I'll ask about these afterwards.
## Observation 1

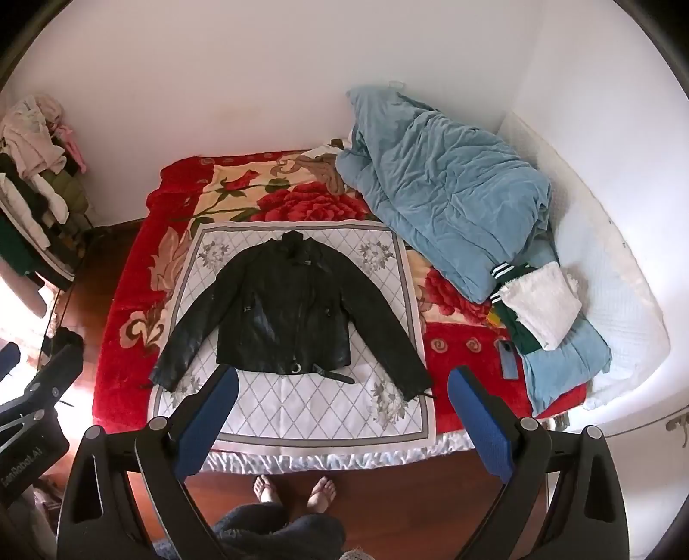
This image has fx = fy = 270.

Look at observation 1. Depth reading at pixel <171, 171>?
119.9 cm
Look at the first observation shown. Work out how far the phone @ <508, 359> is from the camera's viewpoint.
90.7 cm
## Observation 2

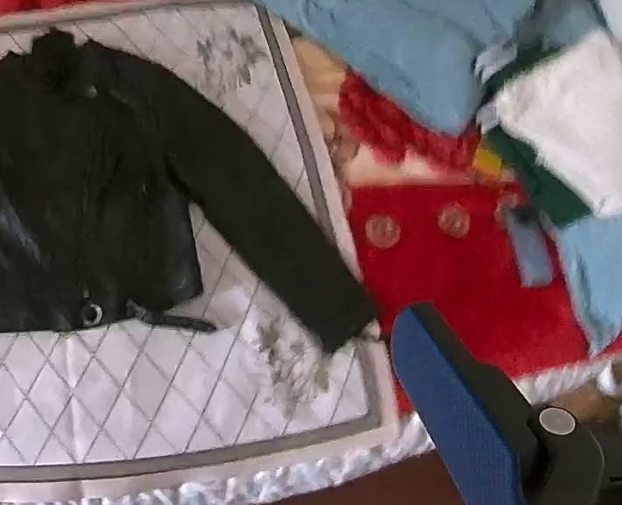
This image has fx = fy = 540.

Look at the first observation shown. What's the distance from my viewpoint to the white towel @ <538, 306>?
83.5 cm
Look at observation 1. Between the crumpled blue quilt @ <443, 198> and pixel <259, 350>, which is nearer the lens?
Pixel <259, 350>
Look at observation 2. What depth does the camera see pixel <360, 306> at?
87.4 cm
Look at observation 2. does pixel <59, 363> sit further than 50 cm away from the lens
Yes
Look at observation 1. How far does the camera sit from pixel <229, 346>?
81.5 cm
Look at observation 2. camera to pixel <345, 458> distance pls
80.6 cm
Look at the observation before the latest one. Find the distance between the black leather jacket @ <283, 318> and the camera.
89.1 cm
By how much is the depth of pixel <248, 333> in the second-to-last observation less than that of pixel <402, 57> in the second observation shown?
14.5 cm
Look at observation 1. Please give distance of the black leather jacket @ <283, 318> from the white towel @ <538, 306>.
96.3 cm
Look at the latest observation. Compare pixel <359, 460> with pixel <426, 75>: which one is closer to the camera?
Pixel <359, 460>
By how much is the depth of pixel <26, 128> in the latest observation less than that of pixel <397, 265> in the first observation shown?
23.0 cm
